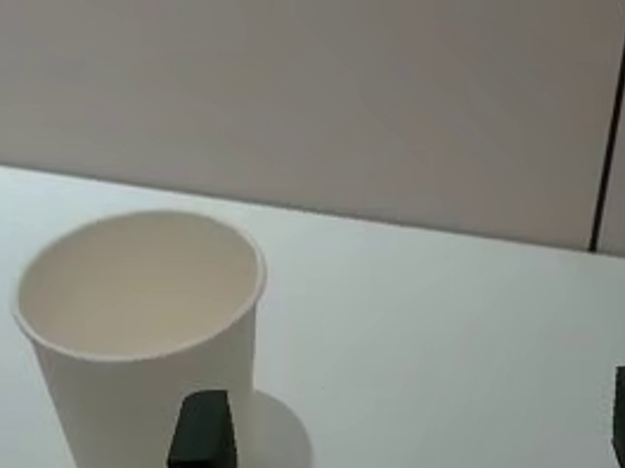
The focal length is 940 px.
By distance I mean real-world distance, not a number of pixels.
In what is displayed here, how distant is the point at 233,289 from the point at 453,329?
169 mm

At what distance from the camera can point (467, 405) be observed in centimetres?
45.8

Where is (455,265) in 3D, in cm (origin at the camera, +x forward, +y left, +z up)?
(54.5, -8.4, -1.8)

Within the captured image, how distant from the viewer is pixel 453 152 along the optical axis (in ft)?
1.767

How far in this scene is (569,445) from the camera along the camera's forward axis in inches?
17.25

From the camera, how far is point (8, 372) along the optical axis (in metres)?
0.477

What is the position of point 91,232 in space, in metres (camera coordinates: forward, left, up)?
(0.377, 0.086, 0.001)

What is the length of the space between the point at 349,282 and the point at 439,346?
0.069 m

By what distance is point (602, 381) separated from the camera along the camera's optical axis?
46.9 cm

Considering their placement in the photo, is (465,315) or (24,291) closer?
(24,291)

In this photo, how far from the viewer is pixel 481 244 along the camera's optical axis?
56.2cm

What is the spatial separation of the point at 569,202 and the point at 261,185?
19.0 centimetres

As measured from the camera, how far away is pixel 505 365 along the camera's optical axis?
47.9 cm

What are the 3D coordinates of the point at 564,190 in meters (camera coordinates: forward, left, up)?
(0.533, -0.147, 0.025)

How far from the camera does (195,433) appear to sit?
16.5 cm

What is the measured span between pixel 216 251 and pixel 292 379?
124 millimetres

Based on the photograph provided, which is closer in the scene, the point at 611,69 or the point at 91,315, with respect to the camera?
the point at 91,315

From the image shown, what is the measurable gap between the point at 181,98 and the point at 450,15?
177 mm

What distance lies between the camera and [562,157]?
52.1 centimetres

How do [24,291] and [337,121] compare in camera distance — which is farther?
[337,121]

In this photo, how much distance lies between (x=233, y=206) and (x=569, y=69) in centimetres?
22.9

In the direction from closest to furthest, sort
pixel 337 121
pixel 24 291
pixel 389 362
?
pixel 24 291
pixel 389 362
pixel 337 121

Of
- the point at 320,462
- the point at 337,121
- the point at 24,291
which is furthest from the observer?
the point at 337,121
